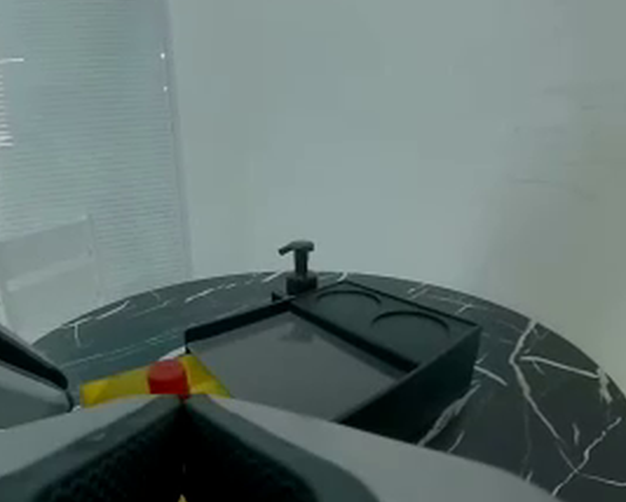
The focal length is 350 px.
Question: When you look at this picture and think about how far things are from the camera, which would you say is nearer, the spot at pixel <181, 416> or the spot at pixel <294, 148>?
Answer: The spot at pixel <181, 416>.

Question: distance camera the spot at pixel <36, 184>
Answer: 1.000 m.

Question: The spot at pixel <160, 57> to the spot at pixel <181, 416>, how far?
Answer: 1.470 m.

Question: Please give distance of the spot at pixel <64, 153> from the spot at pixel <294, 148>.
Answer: 0.843 m.

